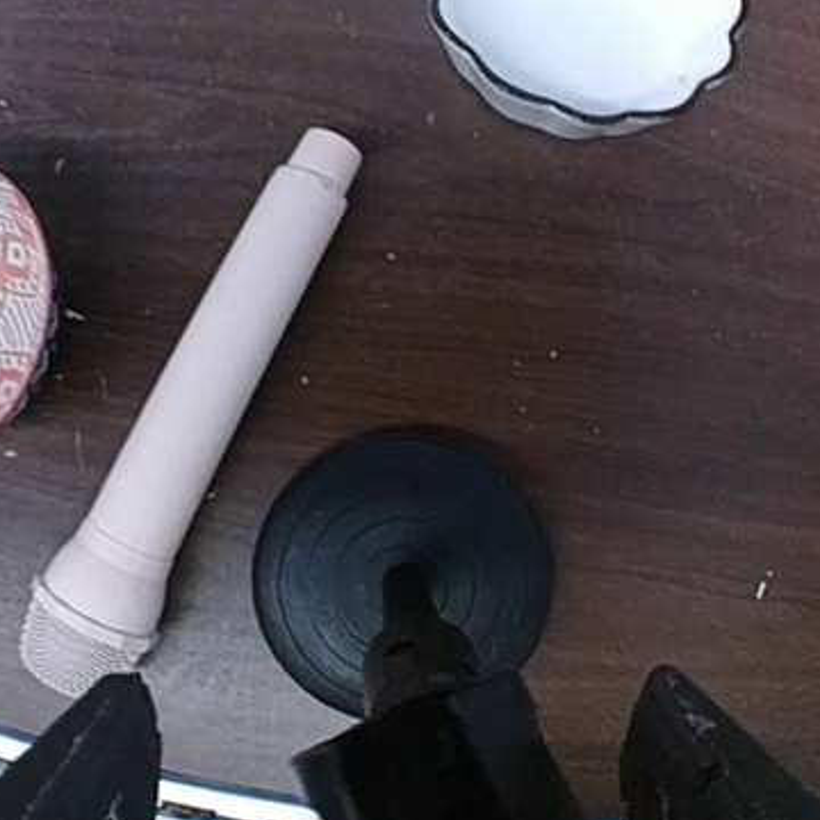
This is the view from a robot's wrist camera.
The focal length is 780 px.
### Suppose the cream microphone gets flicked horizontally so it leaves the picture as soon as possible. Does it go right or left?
Left.

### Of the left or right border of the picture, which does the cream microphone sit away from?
Right.

